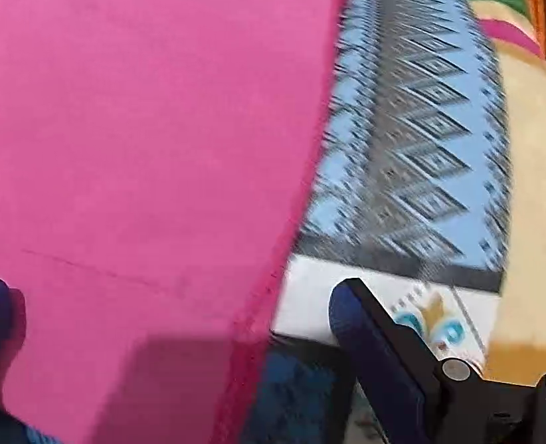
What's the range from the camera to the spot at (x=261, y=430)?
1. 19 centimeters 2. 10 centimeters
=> 2
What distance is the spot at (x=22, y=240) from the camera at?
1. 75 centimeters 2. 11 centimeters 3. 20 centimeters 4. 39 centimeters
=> 2
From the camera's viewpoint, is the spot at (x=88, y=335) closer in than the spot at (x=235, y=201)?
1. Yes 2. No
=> 1
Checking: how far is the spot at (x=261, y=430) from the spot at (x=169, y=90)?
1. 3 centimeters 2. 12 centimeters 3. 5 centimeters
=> 2
